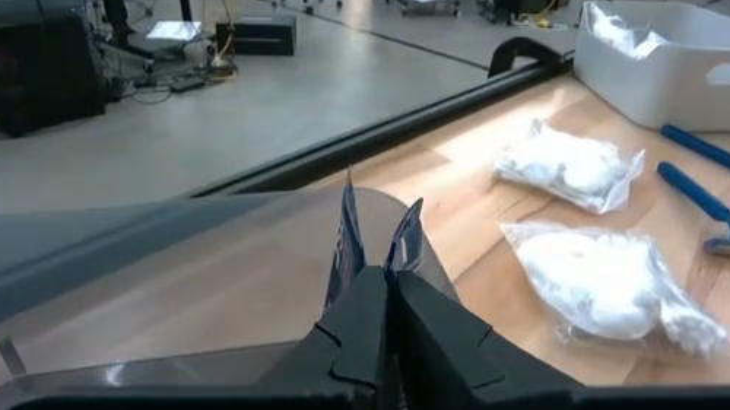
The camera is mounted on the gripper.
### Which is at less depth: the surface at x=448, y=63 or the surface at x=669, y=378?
Should be the surface at x=669, y=378.

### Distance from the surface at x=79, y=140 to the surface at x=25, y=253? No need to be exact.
That's roughly 2.2 metres.

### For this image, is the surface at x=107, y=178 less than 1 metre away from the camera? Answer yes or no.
no

